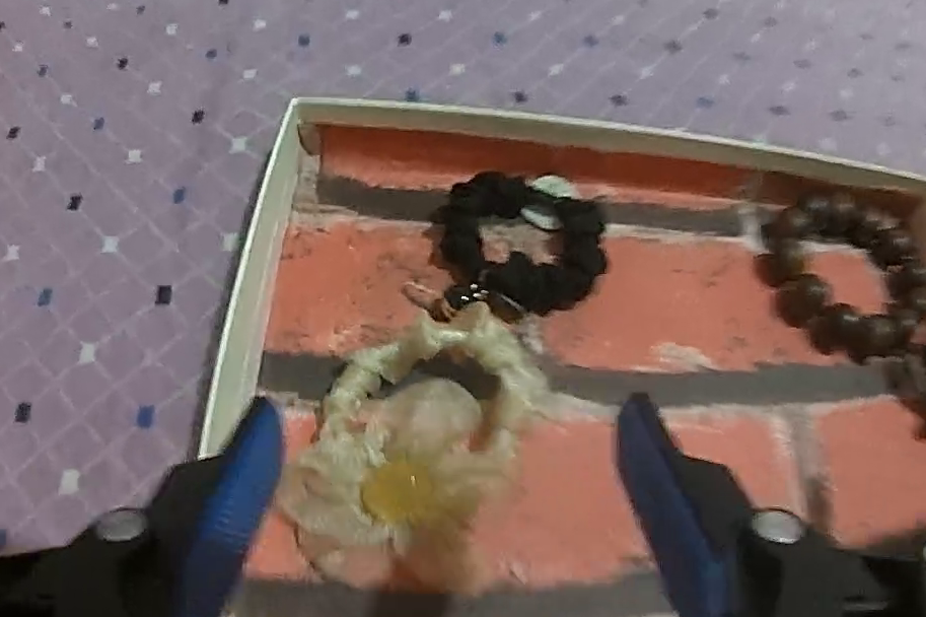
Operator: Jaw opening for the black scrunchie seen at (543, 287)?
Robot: Approximately 6.7 centimetres.
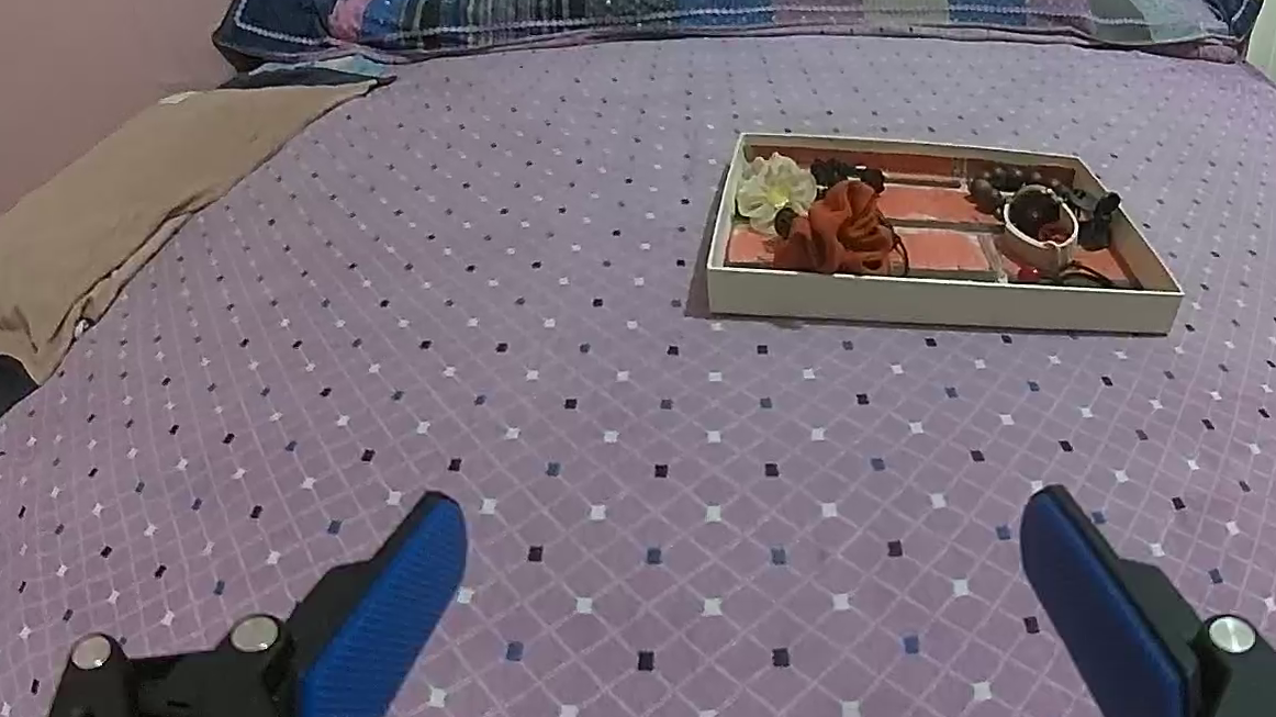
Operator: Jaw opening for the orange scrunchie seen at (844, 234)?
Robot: Approximately 6.1 centimetres.
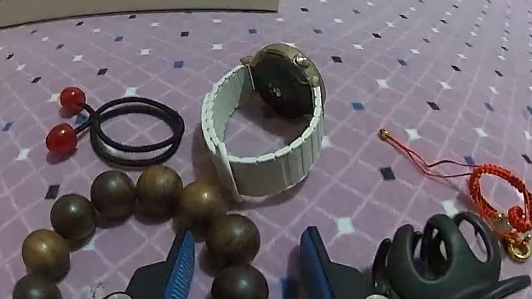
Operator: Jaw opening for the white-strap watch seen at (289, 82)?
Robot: Approximately 5.3 centimetres.
